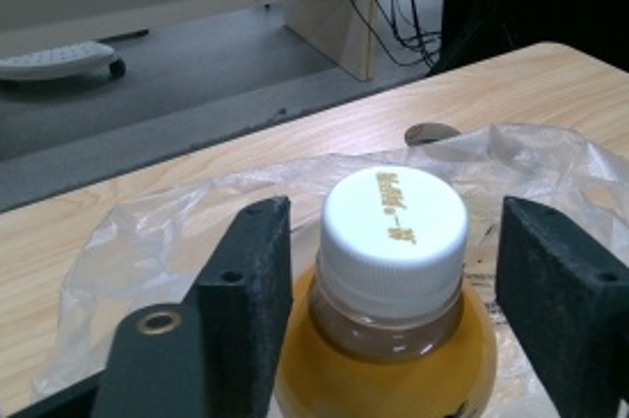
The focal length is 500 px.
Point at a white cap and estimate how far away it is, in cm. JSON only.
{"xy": [394, 213], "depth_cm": 9.8}
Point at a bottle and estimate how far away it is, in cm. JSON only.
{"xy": [385, 378], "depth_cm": 10.6}
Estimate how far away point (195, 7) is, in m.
1.29
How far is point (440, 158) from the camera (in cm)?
26.2
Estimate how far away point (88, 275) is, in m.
0.17
